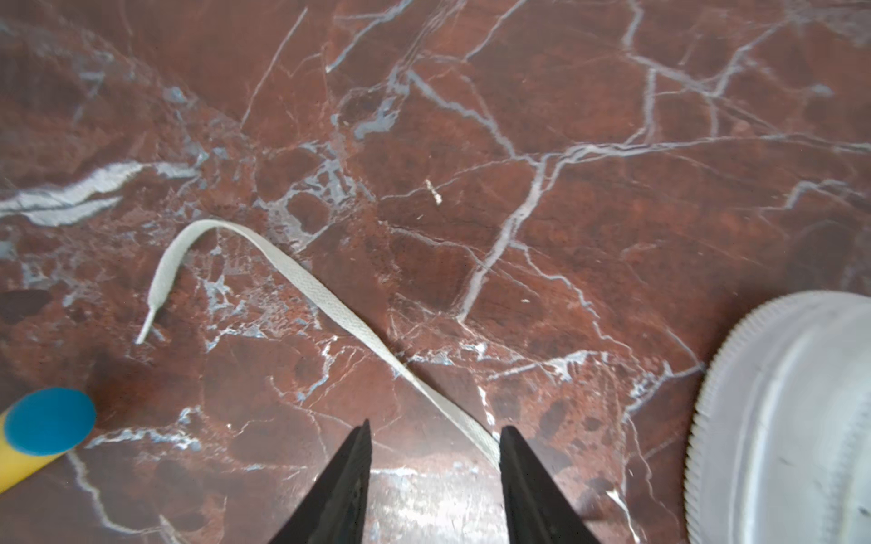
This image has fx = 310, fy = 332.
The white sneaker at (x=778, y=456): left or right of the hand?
right
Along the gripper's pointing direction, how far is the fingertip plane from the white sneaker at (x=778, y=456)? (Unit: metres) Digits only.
0.007
